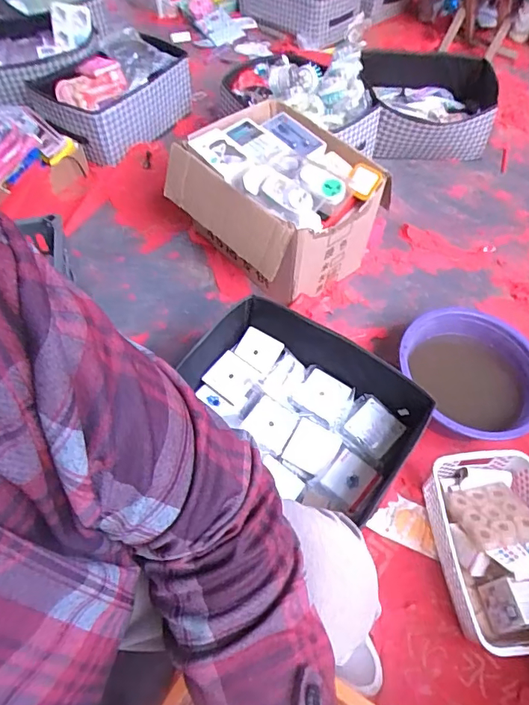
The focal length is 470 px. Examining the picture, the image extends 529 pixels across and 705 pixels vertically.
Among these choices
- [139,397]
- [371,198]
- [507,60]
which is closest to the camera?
[139,397]

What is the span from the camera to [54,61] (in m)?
1.57

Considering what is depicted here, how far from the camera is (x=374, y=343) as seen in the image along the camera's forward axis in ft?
3.58

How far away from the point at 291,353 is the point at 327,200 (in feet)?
1.04

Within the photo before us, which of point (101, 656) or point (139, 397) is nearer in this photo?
point (139, 397)

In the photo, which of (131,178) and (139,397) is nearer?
(139,397)

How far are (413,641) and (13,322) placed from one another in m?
0.81

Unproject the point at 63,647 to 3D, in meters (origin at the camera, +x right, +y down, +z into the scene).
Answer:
(-0.110, 0.160, 0.255)

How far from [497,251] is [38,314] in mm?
1338

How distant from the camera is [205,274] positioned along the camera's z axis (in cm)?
120.1

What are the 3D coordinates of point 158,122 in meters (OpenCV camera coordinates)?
(-0.353, -0.764, 1.554)

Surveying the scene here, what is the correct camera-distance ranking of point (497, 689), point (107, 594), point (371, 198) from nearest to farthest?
point (107, 594), point (497, 689), point (371, 198)

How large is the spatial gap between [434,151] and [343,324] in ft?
2.40

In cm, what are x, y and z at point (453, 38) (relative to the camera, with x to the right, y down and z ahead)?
(73.8, -122.4, 182.6)

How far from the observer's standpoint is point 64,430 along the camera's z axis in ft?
0.64

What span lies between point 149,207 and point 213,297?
1.310 feet

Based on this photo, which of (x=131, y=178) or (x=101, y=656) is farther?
(x=131, y=178)

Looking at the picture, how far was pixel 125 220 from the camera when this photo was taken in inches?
52.93

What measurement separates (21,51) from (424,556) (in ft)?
6.97

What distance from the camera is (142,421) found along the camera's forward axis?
241 mm

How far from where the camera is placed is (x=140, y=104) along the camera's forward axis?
1.45m

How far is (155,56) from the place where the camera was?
5.074 ft

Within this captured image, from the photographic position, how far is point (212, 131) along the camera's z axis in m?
1.04
